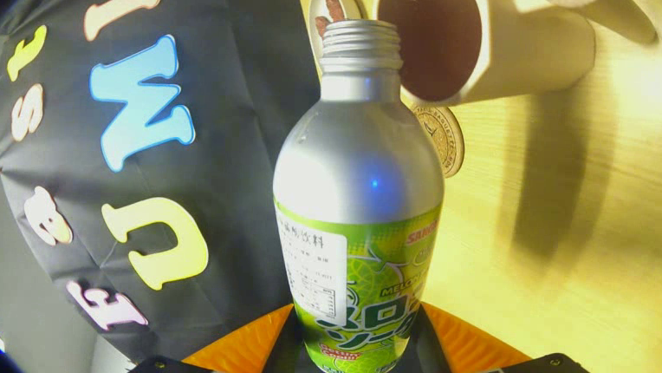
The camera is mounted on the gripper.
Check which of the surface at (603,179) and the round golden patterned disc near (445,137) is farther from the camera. the round golden patterned disc near (445,137)
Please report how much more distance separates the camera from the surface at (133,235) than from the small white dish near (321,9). around 11.6 inches
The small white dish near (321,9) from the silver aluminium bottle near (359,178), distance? around 18.2 inches
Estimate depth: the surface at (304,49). around 25.8 inches
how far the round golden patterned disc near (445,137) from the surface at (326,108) around 8.7 inches
